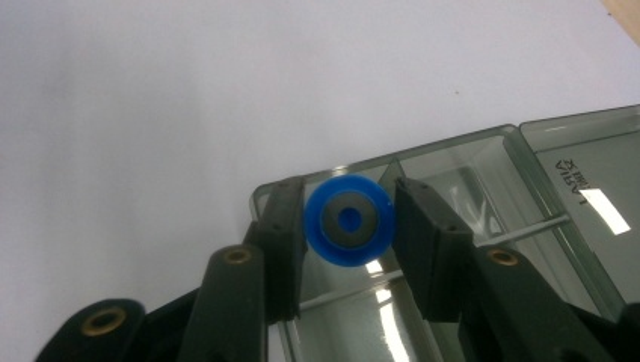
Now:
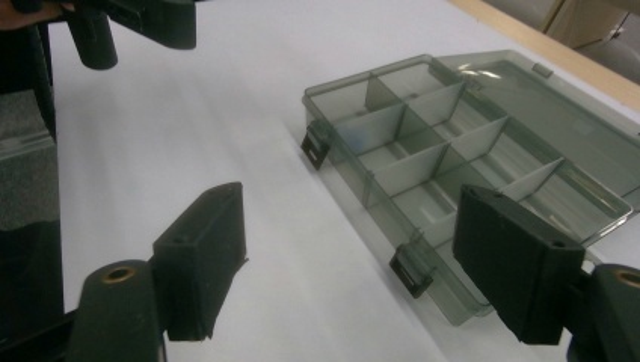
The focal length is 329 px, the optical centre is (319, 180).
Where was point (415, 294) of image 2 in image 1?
out of view
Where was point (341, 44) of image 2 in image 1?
[369, 31]
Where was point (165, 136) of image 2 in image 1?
[26, 196]
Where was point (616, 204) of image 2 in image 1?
out of view
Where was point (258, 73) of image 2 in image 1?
[216, 75]
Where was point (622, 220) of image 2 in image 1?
out of view
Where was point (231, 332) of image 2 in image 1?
out of view
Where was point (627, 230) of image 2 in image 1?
out of view
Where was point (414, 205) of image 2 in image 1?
out of view
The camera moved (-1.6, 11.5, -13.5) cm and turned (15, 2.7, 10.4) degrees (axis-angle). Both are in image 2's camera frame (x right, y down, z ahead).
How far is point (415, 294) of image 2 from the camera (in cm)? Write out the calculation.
In image 1: out of view, so can't triangulate
Depth ~ 19.3 cm
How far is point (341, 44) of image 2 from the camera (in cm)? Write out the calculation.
In image 1: (369, 31)
Lens distortion: small
Without the rotation = (369, 31) rotated by (-15, -2.7, -10.4) degrees = (332, 121)
Disparity in y = 121 - 44 = 77 px
Pixels from centre = 121 - 180 = -59 px
Depth = (focal length * move down - pixels from centre * move ahead) / disparity = (329 * 11.5 - (-59) * (-13.5)) / 77 = (3783.5 - 796.5) / 77 = 2987 / 77 = 38.8 cm
